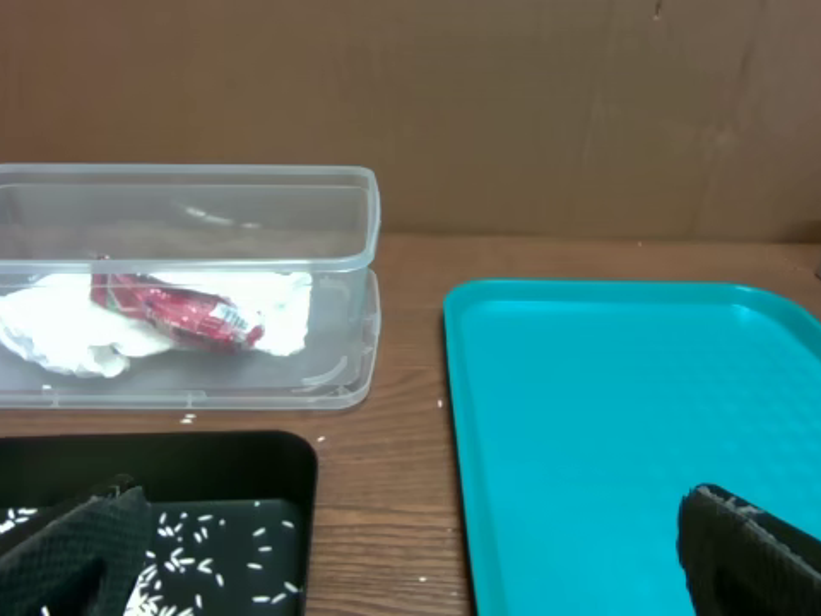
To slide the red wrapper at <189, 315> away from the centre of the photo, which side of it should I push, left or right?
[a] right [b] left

a

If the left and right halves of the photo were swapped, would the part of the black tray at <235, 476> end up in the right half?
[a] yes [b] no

a

